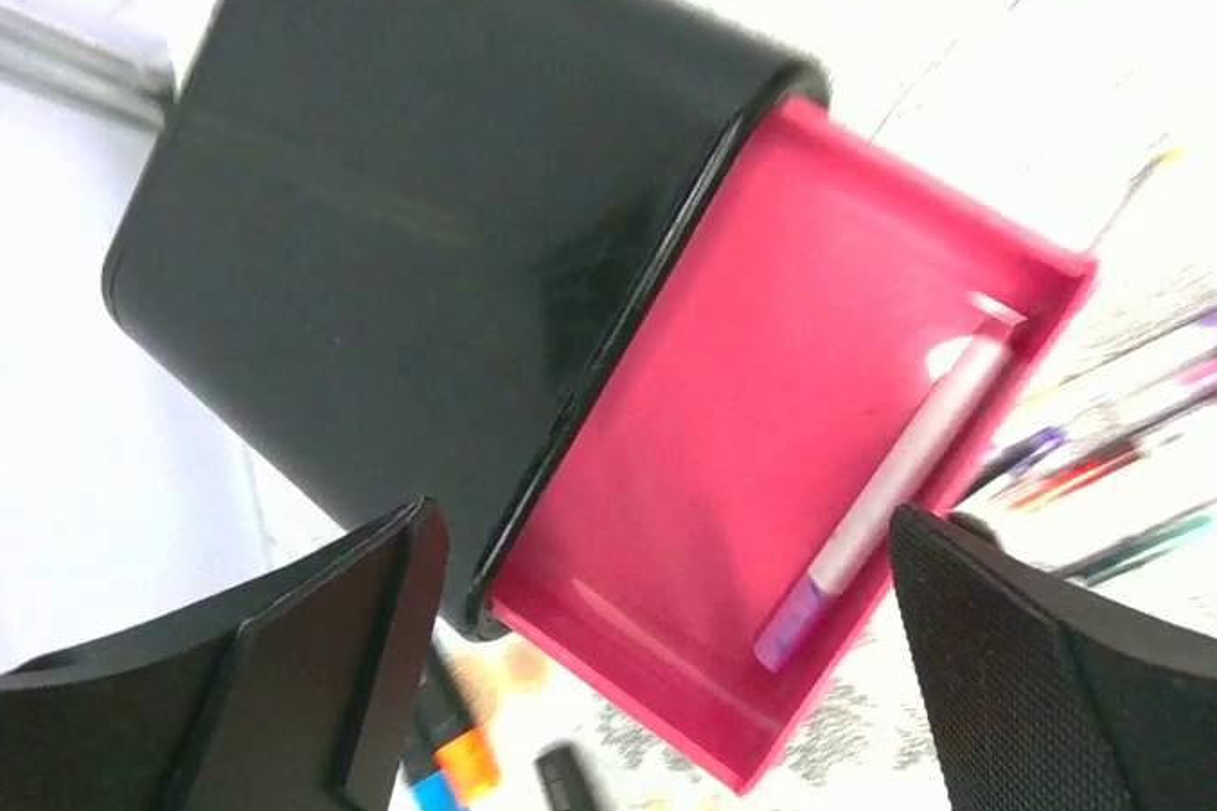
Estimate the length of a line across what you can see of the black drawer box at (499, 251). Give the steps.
True size ≈ 26.3 cm
Edge pixels: (203, 43), (854, 501)
Size in the image = √((854 − 203)² + (501 − 43)²) = 796 px
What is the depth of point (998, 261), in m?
0.22
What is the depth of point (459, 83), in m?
0.22
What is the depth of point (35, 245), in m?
0.46
